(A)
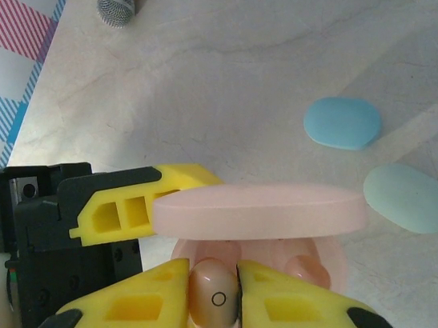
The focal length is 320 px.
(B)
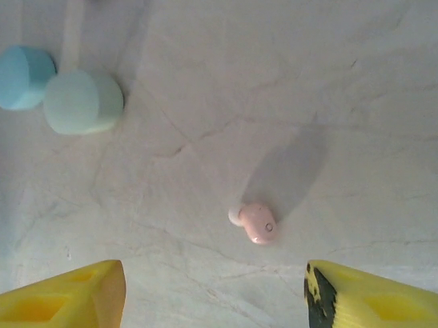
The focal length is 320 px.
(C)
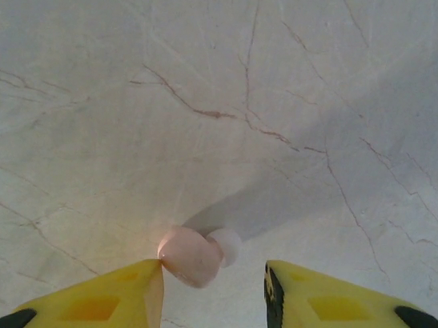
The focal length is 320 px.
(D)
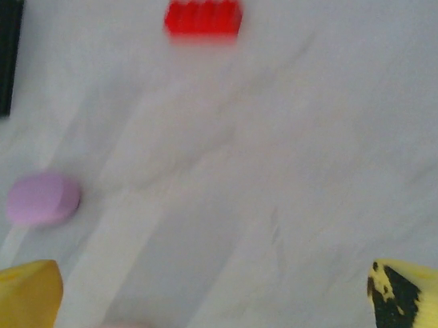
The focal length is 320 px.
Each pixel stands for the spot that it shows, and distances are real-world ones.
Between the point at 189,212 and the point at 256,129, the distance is 7.8 cm.
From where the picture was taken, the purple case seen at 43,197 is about 23.9 cm away.
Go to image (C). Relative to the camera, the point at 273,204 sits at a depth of 11.1 cm.
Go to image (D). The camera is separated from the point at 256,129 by 23.3 cm.
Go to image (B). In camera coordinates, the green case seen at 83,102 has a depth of 19.2 cm.
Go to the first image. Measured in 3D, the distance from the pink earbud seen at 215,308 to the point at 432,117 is 24.6 cm.
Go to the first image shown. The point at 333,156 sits 28.1 cm from the camera.
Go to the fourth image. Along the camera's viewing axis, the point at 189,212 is 22.8 cm out.
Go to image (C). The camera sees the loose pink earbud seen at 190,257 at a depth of 9.5 cm.
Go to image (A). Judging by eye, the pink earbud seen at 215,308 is 8.1 cm from the camera.
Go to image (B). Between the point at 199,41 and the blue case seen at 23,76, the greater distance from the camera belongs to the blue case seen at 23,76.
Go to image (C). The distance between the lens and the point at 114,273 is 7.9 cm.
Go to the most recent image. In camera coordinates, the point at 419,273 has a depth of 8.1 cm.
